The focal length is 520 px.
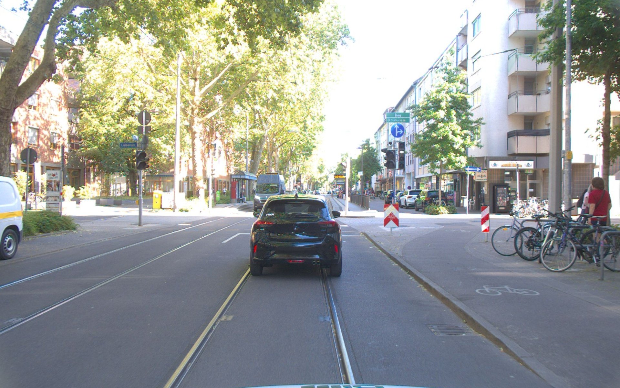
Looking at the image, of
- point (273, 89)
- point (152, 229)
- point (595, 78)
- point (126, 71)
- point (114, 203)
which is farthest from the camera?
point (114, 203)

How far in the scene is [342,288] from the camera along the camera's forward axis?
833 cm

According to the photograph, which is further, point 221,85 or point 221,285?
point 221,85

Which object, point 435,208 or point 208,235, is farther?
point 435,208

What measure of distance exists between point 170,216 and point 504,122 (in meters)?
24.1

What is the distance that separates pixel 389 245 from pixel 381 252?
984 mm

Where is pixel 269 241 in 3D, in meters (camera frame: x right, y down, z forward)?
(-0.79, 0.82, 8.95)

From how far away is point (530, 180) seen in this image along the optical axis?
36816mm

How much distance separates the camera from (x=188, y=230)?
20082 mm

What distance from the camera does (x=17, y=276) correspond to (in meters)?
9.41

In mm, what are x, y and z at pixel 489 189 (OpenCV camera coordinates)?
(12736, -105, 38092)

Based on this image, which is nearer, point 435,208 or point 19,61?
point 19,61

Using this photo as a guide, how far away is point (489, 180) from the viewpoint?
125ft

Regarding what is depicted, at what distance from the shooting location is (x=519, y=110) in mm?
35964

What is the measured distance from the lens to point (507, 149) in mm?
37765

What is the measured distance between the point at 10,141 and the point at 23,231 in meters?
4.26

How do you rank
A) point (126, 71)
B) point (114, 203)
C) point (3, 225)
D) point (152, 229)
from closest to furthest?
point (3, 225) → point (152, 229) → point (126, 71) → point (114, 203)

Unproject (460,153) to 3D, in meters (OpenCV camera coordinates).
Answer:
(9.87, -2.41, 35.25)

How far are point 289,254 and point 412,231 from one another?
11.3m

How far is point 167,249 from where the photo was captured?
44.7ft

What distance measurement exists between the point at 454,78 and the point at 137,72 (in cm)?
2048

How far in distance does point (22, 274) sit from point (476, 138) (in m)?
31.2

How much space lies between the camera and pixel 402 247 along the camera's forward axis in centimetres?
1379
